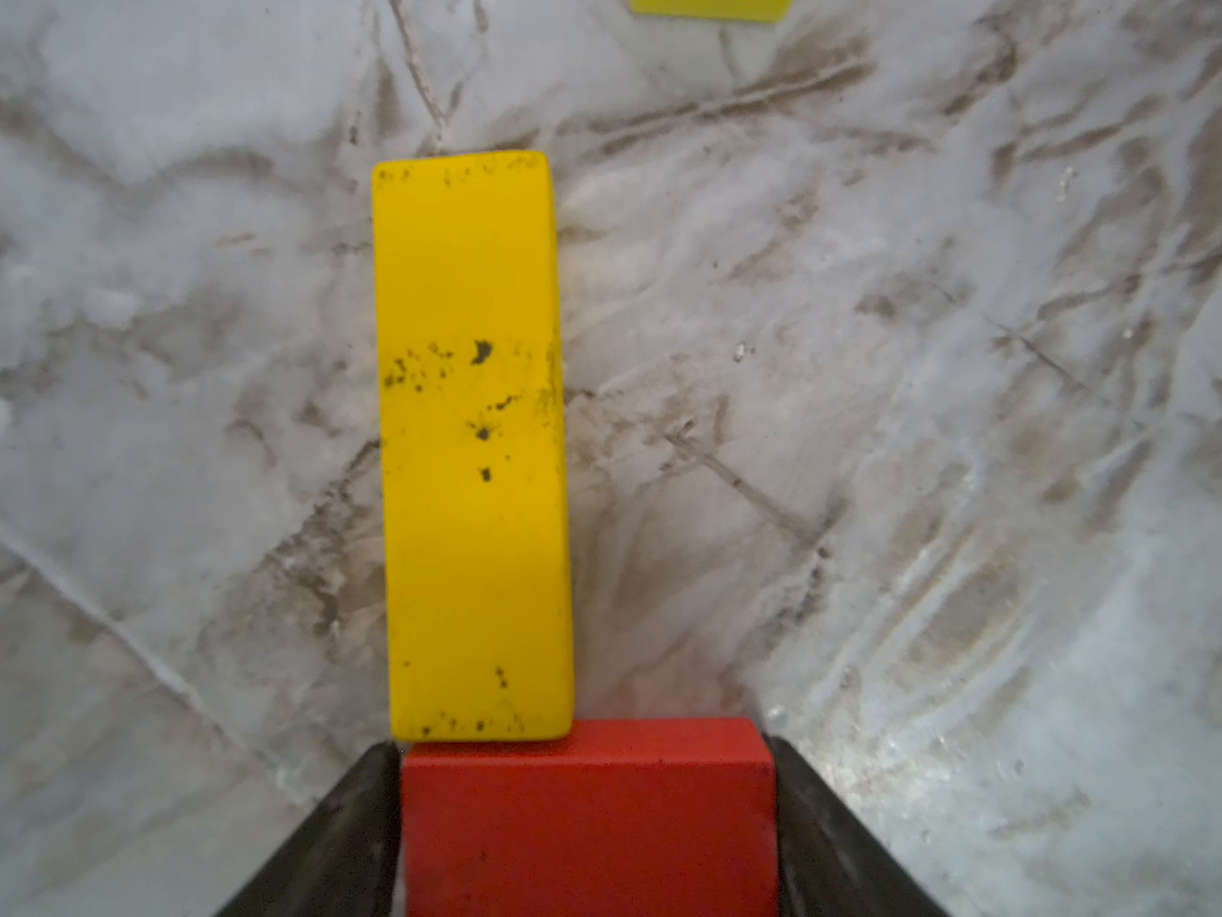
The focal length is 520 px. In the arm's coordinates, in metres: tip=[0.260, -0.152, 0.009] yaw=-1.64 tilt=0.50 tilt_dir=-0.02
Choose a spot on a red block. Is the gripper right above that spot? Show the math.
Red block: pixel (589, 818)
Where the gripper would land: (579, 767)
Error right in the image: about 0.002 m
Error up in the image: about 0.001 m
Image right, in the arm's axes = (cos(yaw), sin(yaw)) = (cos(-1.64), sin(-1.64)) = (-0.069, -0.998)
Image up, in the arm's axes = (-sin(yaw), cos(yaw)) = (0.998, -0.069)
Move = error right * image right + error up * image up = 0.002 * (-0.069, -0.998) + 0.001 * (0.998, -0.069) = (0.001, -0.002) m
New position = tip + move = (0.260, -0.152) + (0.001, -0.002) = (0.261, -0.154) m
Length of the move = sqrt(0.001^2 + (-0.002)^2) = 0.002 m
Lined up (within 0.02 m)? 0.002 < 0.02, so yes
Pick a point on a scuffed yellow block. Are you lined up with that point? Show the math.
Scuffed yellow block: pixel (474, 440)
Where the gripper would land: (579, 767)
Error right in the image: about -0.016 m
Error up in the image: about 0.055 m
Image right, in the arm's axes = (cos(yaw), sin(yaw)) = (cos(-1.64), sin(-1.64)) = (-0.069, -0.998)
Image up, in the arm's axes = (-sin(yaw), cos(yaw)) = (0.998, -0.069)
Move = error right * image right + error up * image up = -0.016 * (-0.069, -0.998) + 0.055 * (0.998, -0.069) = (0.056, 0.012) m
New position = tip + move = (0.260, -0.152) + (0.056, 0.012) = (0.316, -0.140) m
Length of the move = sqrt(0.056^2 + 0.012^2) = 0.057 m
Lined up (within 0.02 m)? 0.057 >= 0.02, so no
